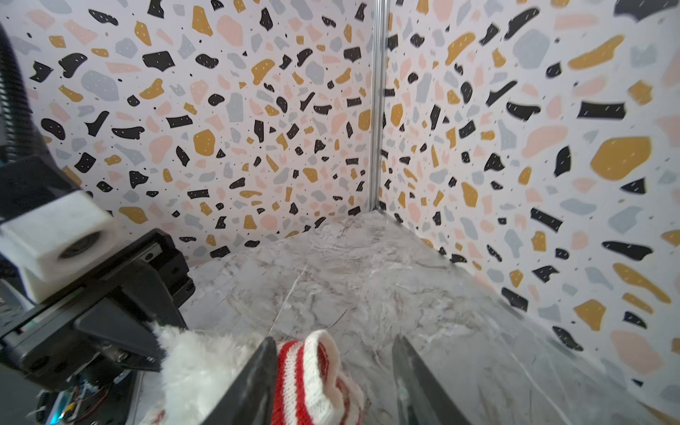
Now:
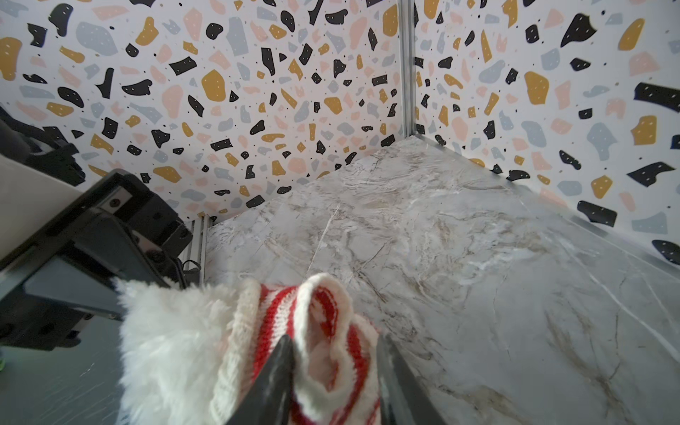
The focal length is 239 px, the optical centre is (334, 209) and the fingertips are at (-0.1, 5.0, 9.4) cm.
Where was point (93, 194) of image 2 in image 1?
[135, 248]
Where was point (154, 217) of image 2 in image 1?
[173, 271]
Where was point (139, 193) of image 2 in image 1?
[167, 249]
